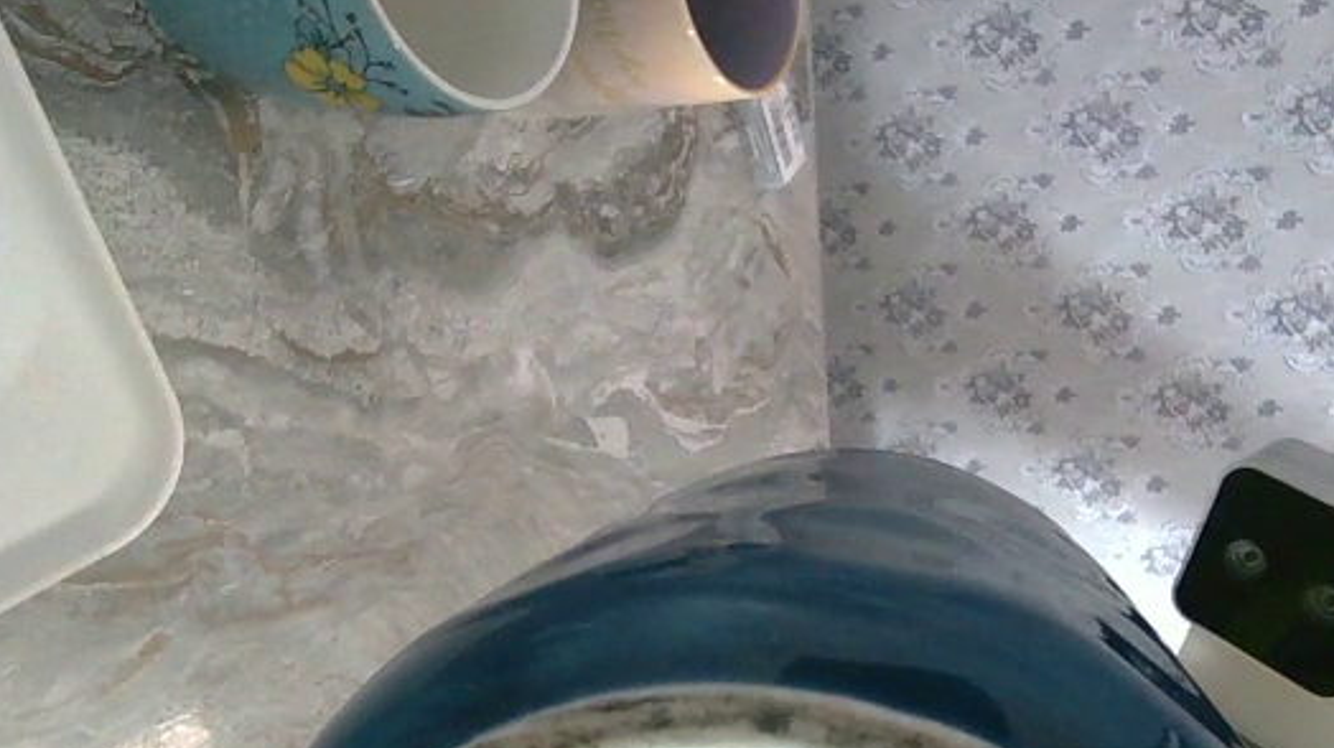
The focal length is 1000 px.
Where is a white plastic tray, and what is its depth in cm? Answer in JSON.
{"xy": [59, 423], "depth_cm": 27.4}
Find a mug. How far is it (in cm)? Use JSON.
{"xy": [416, 11], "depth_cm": 28.7}
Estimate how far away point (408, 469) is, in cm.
38.6
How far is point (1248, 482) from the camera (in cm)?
20.6
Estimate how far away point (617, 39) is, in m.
0.329
